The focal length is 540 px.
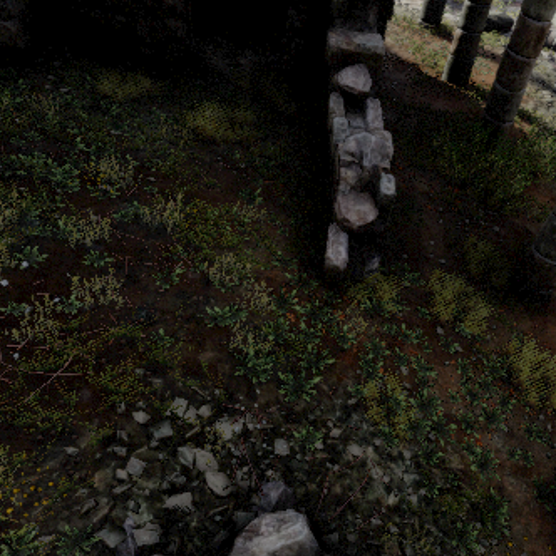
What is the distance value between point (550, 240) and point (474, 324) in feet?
5.16

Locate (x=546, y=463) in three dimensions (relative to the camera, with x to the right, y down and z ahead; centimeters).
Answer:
(296, 202, 537)

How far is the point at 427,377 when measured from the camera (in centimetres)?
562

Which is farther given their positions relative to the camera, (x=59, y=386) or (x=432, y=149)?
(x=432, y=149)

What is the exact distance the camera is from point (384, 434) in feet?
16.1

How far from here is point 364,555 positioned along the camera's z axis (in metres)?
4.24

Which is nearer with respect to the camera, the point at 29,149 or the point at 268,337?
the point at 268,337

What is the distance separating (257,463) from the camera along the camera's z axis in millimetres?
4574

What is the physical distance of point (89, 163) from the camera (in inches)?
261

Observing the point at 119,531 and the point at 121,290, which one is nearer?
the point at 119,531

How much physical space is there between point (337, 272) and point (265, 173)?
2017mm

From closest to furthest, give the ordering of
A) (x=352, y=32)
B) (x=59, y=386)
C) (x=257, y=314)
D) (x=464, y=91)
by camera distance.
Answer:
(x=59, y=386) < (x=257, y=314) < (x=352, y=32) < (x=464, y=91)

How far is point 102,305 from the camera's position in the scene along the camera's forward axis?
5193 millimetres

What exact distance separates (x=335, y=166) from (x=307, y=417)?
3226 millimetres

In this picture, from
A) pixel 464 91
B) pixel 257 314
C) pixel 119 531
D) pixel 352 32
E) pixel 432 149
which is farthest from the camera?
pixel 464 91

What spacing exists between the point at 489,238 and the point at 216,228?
437 cm

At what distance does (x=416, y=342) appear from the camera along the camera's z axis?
5.63 meters

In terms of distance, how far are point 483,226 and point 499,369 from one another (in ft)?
9.82

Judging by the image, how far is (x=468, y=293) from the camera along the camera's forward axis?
6.98 m

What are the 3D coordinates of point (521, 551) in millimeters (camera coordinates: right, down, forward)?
(2339, 2616, 4581)

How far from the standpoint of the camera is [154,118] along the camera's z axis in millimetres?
7891

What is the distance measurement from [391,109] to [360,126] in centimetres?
352

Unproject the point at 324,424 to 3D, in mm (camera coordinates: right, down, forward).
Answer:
(446, 1405, 4926)
